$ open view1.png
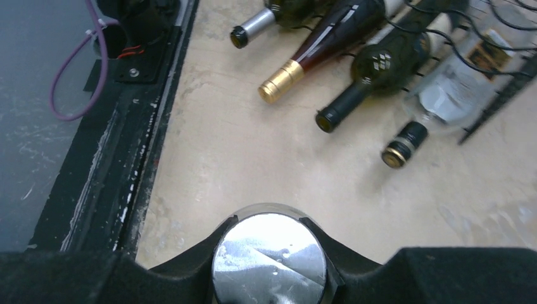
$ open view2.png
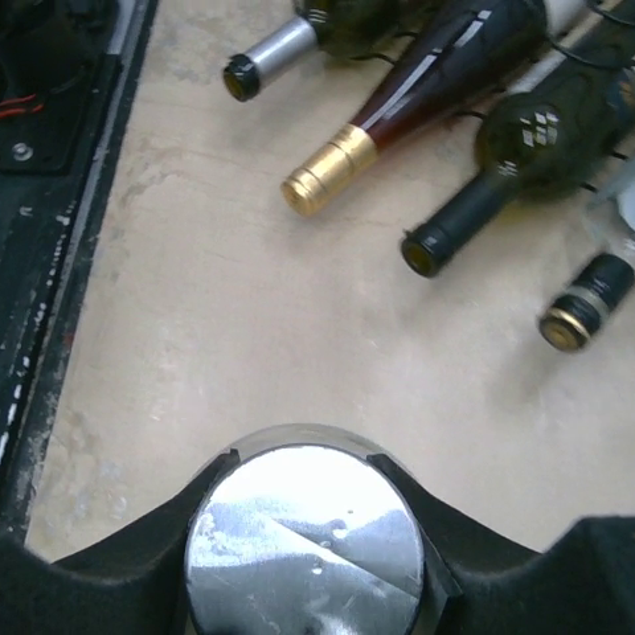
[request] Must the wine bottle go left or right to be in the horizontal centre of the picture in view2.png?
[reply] left
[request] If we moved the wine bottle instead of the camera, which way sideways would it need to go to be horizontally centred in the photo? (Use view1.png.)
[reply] left
